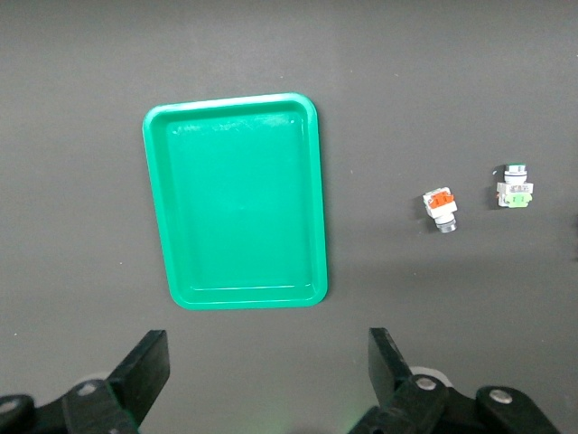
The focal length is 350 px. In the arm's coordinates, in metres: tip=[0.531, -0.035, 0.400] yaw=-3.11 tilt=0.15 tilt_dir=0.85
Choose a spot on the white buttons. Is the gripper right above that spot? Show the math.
White buttons: pixel (439, 209)
Going straight down, the gripper lands at: (310, 212)
Offset right in the picture ≈ 0.189 m
Offset up in the picture ≈ 0.005 m
Picture right, in the arm's axes = (cos(yaw), sin(yaw)) = (cos(-3.11), sin(-3.11)) = (-1.000, -0.032)
Picture up, in the arm's axes = (-sin(yaw), cos(yaw)) = (0.032, -1.000)
Move = offset right * picture right + offset up * picture up = 0.189 * (-1.000, -0.032) + 0.005 * (0.032, -1.000) = (-0.189, -0.011) m
New position = tip + move = (0.531, -0.035) + (-0.189, -0.011) = (0.342, -0.046) m
Length of the move = sqrt((-0.189)^2 + (-0.011)^2) = 0.189 m
Lined up (within 0.02 m)? 0.189 >= 0.02, so no
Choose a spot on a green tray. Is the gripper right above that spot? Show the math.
Green tray: pixel (235, 202)
Going straight down, the gripper lands at: (310, 212)
Offset right in the picture ≈ -0.123 m
Offset up in the picture ≈ 0.014 m
Picture right, in the arm's axes = (cos(yaw), sin(yaw)) = (cos(-3.11), sin(-3.11)) = (-1.000, -0.032)
Picture up, in the arm's axes = (-sin(yaw), cos(yaw)) = (0.032, -1.000)
Move = offset right * picture right + offset up * picture up = -0.123 * (-1.000, -0.032) + 0.014 * (0.032, -1.000) = (0.123, -0.010) m
New position = tip + move = (0.531, -0.035) + (0.123, -0.010) = (0.654, -0.045) m
Length of the move = sqrt(0.123^2 + (-0.010)^2) = 0.123 m
Lined up (within 0.02 m)? 0.123 >= 0.02, so no
